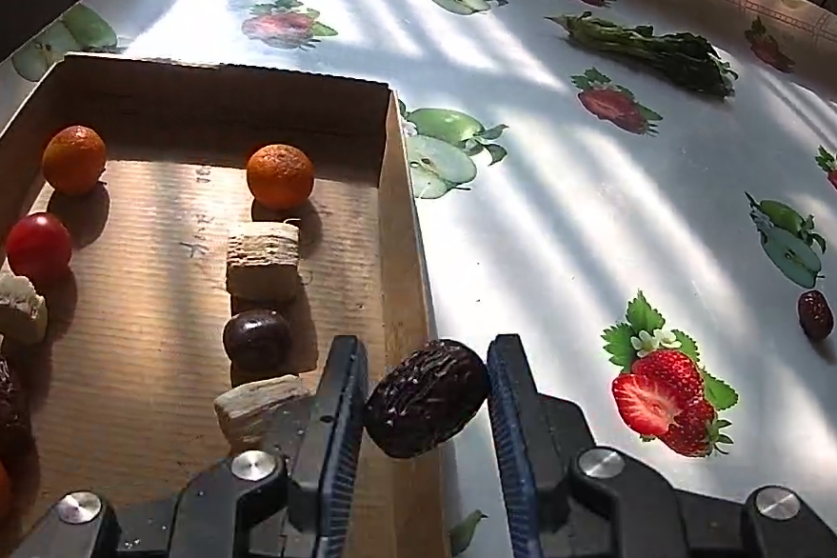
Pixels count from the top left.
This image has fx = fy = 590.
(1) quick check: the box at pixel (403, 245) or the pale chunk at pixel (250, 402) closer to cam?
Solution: The pale chunk.
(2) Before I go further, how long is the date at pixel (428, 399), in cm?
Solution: 2.7 cm.
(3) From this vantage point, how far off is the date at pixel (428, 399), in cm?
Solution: 11.0 cm.
